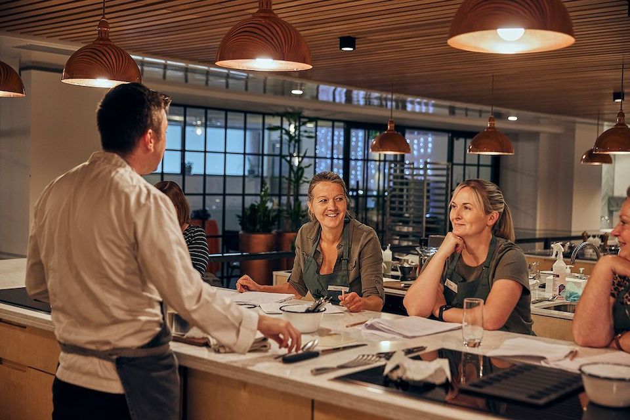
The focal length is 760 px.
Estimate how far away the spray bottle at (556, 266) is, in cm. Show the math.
Edge pixels: (560, 243), (553, 297)
Physical size across the line of sight ≈ 36.9 cm
Size in pixels = sqrt((560 - 553)^2 + (297 - 243)^2) = 54 px
Depth = focal length * physical size / size in pixels = 760 * 36.9 / 54 = 519.3 cm
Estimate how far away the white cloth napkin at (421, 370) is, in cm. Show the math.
Edge pixels: (384, 366), (451, 374)
Physical size across the line of sight ≈ 19.0 cm
Size in pixels = sqrt((451 - 384)^2 + (374 - 366)^2) = 67 px
Depth = focal length * physical size / size in pixels = 760 * 19.0 / 67 = 215.5 cm
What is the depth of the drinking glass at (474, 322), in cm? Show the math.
Edge pixels: (472, 298), (472, 347)
Physical size across the line of sight ≈ 17.0 cm
Size in pixels = 347 - 298 = 49 px
Depth = focal length * physical size / size in pixels = 760 * 17.0 / 49 = 263.7 cm
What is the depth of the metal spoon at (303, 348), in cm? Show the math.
Edge pixels: (275, 359), (318, 339)
Physical size across the line of sight ≈ 15.5 cm
Size in pixels = sqrt((318 - 275)^2 + (359 - 339)^2) = 47 px
Depth = focal length * physical size / size in pixels = 760 * 15.5 / 47 = 250.6 cm
